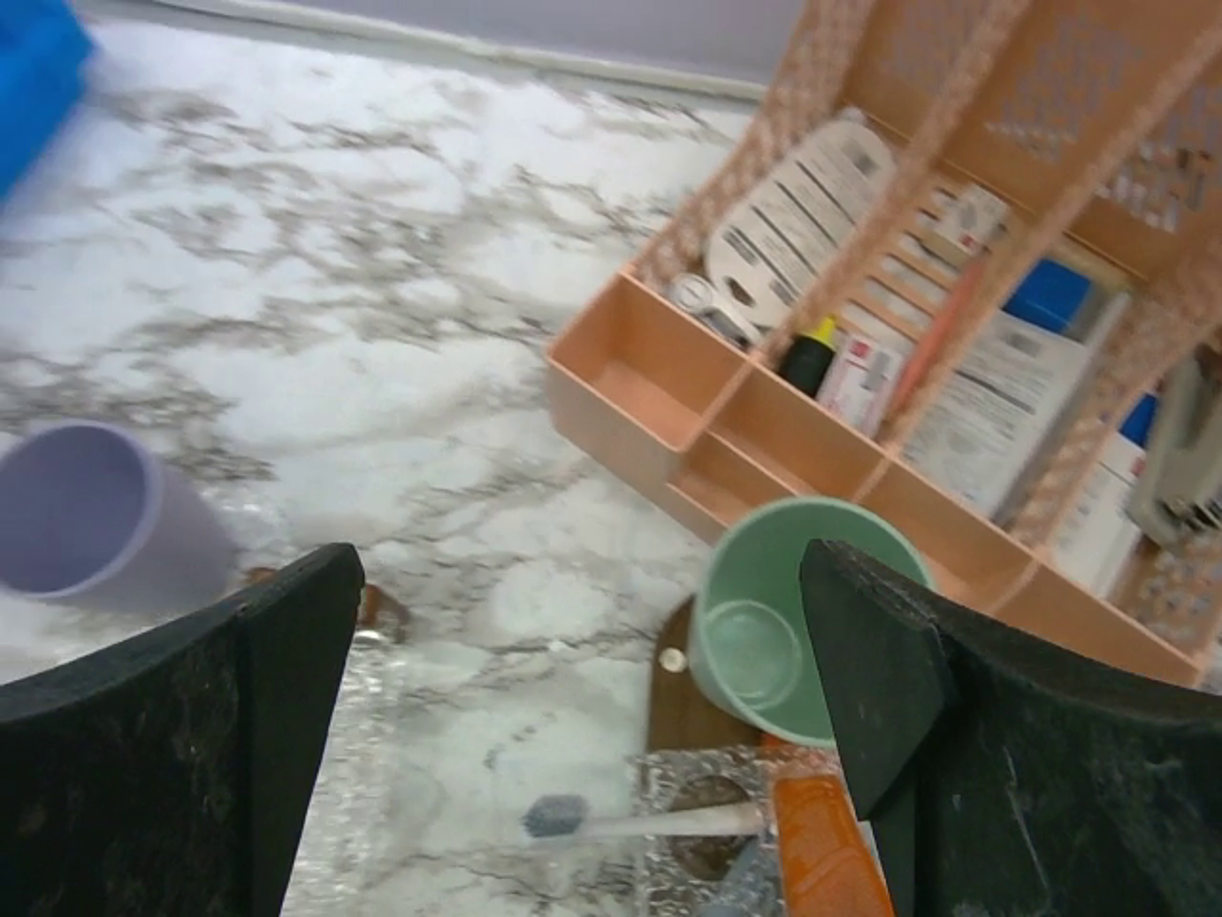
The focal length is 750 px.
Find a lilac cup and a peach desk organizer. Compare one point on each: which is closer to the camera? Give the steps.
Lilac cup: pixel (107, 530), depth ~ 37.4 cm
Peach desk organizer: pixel (1075, 106), depth ~ 42.9 cm
Depths: 37.4 < 42.9
Closer: lilac cup
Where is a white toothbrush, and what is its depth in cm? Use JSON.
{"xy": [558, 816], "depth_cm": 23.2}
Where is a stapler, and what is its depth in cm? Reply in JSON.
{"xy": [1177, 495], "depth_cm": 38.7}
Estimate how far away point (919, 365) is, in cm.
45.6
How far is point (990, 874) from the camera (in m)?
0.079
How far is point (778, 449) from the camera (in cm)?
41.5
